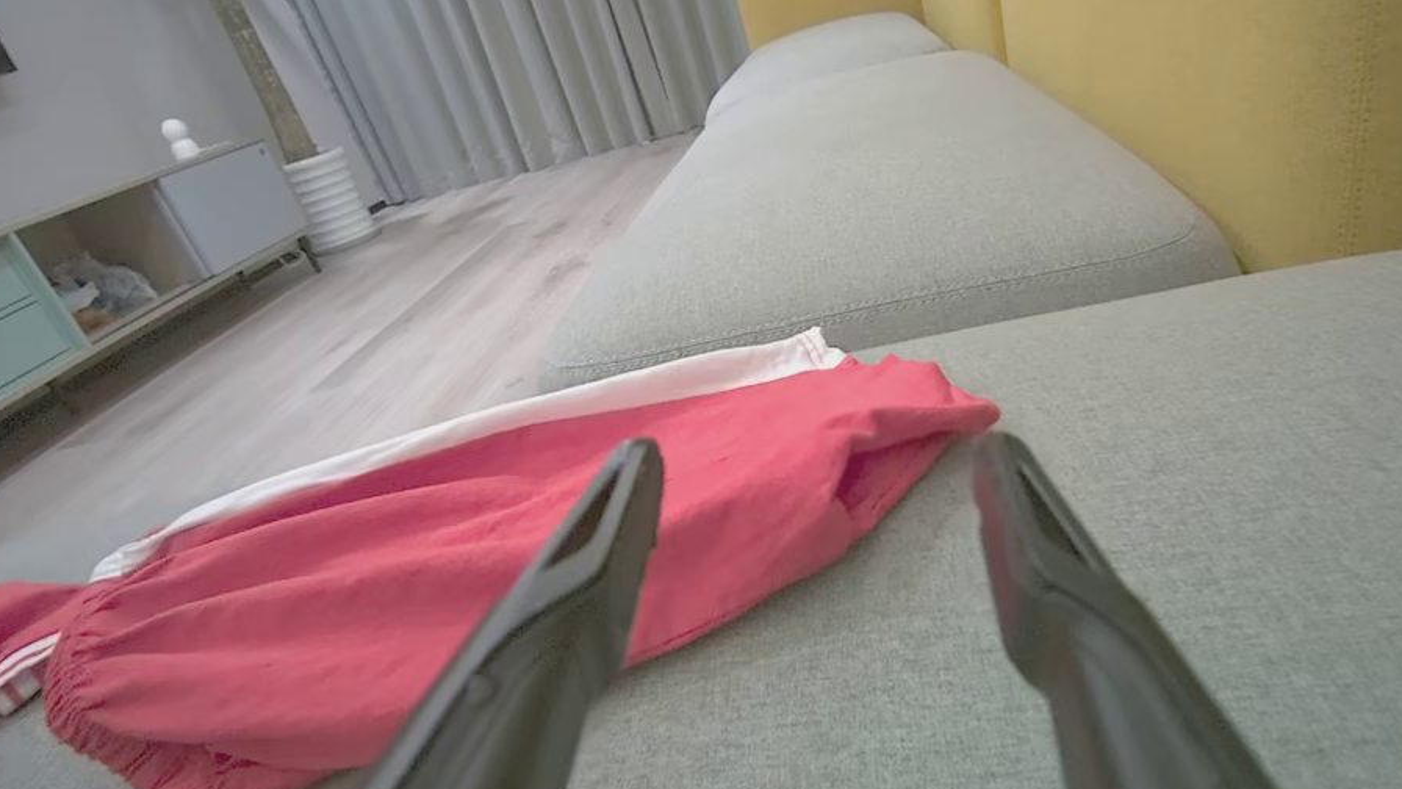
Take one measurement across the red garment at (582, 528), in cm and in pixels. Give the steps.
True size ≈ 29.4 cm
Endpoints: (59, 737), (949, 382)
Apparent size = √((949 − 59)² + (737 − 382)²) = 958 px
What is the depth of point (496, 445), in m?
0.307
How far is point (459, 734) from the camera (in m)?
0.066
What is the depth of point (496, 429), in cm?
30.9
